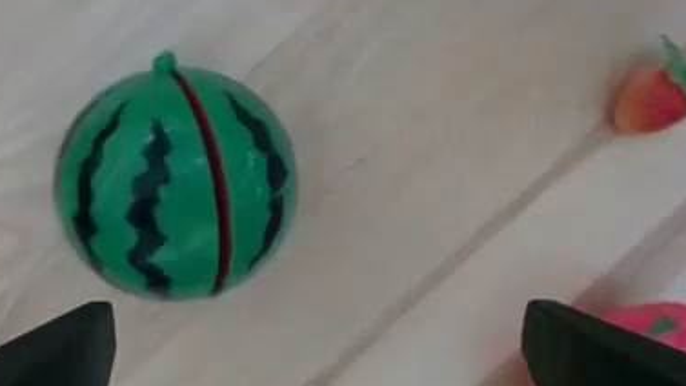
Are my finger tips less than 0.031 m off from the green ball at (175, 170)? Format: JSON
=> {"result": false}
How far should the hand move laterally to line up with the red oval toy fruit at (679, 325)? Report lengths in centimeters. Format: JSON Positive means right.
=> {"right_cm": 12.2}
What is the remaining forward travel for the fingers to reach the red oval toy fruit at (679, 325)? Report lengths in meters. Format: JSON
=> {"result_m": 0.071}
